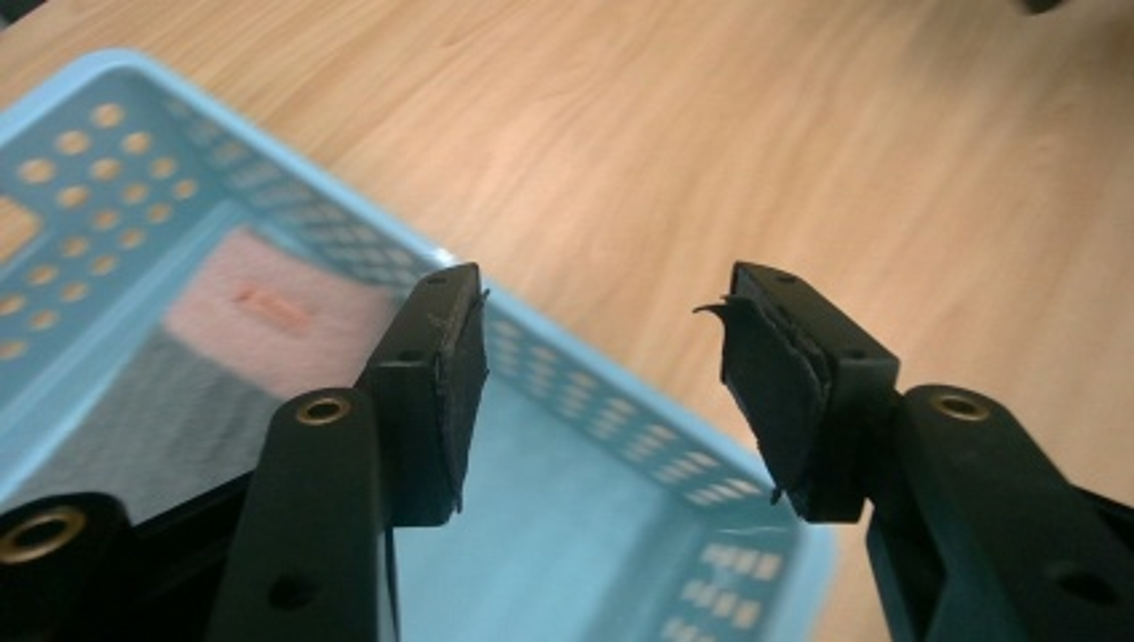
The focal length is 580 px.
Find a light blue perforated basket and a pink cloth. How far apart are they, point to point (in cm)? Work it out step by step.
Light blue perforated basket: at (619, 541), depth ≈ 23.7 cm
Pink cloth: at (276, 316), depth ≈ 25.2 cm
Offset in the image plane ≈ 17.4 cm
Depth offset = 25.2 - 23.7 = 1.5 cm
Total distance = √(offset in the image plane² + depth offset²) = √(17.4² + 1.5²) = 17.5 cm
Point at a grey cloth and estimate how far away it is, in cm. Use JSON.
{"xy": [167, 437], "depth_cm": 23.9}
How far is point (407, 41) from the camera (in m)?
0.321
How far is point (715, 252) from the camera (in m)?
0.285
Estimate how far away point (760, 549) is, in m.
0.184
